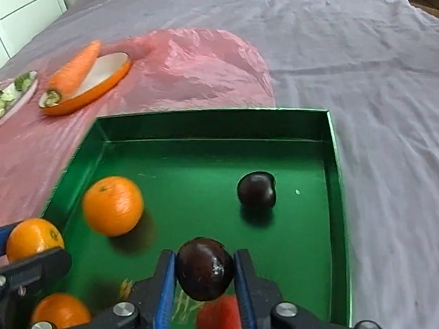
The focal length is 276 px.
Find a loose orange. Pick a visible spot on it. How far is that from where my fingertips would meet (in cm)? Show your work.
Where the fingertips would meet: pixel (206, 261), depth ≈ 12.9 cm
Loose orange: pixel (113, 205), depth ≈ 18.1 cm
Ahead = object depth - fingertip depth = 18.1 - 12.9 = 5.2 cm
Right of the fingertips ≈ -6.3 cm
Down from the fingertips ≈ -2.3 cm
Total distance = √(ahead² + right² + down²) = √(5.2² + (-6.3)² + (-2.3)²) = 8.5 cm
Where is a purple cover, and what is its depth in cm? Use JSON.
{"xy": [413, 101], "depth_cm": 23.0}
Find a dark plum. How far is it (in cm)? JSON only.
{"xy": [204, 274], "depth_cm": 10.0}
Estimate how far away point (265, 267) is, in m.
0.17
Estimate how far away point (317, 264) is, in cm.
15.8
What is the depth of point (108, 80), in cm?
35.9
